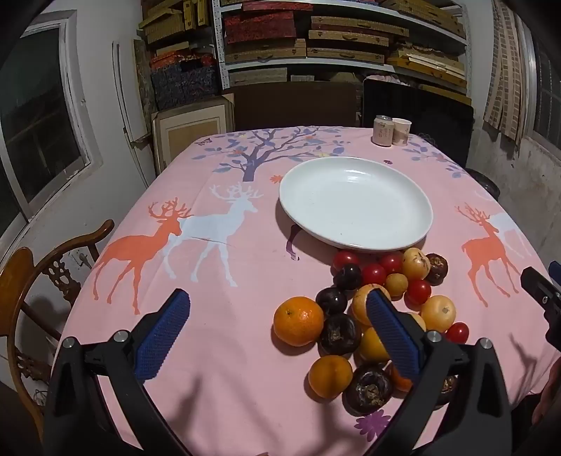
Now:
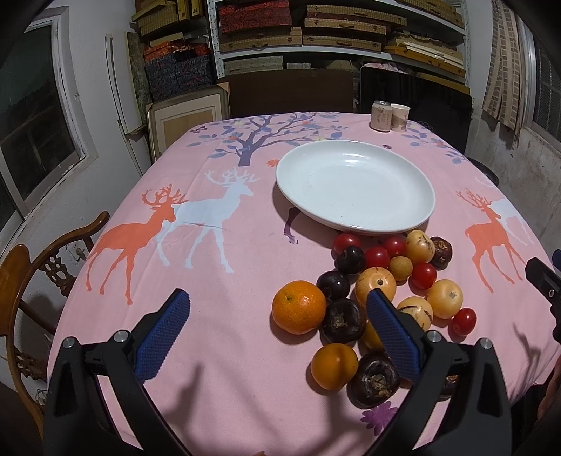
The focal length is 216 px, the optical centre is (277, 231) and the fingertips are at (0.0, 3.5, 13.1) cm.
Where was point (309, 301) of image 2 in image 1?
[307, 316]
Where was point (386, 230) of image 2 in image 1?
[384, 248]
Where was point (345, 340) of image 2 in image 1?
[341, 352]
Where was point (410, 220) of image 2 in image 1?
[408, 237]
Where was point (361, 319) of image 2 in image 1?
[356, 333]
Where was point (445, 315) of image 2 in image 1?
[437, 329]
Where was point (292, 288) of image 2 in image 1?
[292, 303]
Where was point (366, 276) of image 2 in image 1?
[363, 293]
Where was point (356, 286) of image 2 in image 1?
[352, 302]
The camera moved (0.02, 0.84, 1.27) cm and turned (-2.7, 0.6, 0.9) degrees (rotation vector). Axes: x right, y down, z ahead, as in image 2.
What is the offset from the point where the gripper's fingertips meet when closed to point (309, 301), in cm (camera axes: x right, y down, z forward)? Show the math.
Match in image 1: (307, 316)
Lens distortion: small
Corrected for the turn = (307, 316) rotated by (2.7, -0.6, -0.9) degrees = (305, 304)
Shift in x = 305 − 309 = -4 px, too small to triangulate
Depth by eye ≈ 16.5 cm
Right of the camera ≈ 2.5 cm
Down from the camera ≈ 5.6 cm
From the fingertips = (right, down, depth) − fingertips = (2.5, 5.6, 16.5) − (0.0, 3.5, 13.1) = (2.5, 2.1, 3.4) cm
Between the fingers? no
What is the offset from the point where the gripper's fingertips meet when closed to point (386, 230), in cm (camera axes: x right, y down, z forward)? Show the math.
Match in image 1: (384, 248)
Lens distortion: small
Corrected for the turn = (384, 248) rotated by (2.7, -0.6, -0.9) degrees = (381, 236)
Shift in y = 236 − 230 = 6 px, too small to triangulate
Depth by eye ≈ 22.0 cm
Right of the camera ≈ 12.3 cm
Down from the camera ≈ -0.1 cm
From the fingertips = (right, down, depth) − fingertips = (12.3, -0.1, 22.0) − (0.0, 3.5, 13.1) = (12.3, -3.6, 8.9) cm
Between the fingers? no
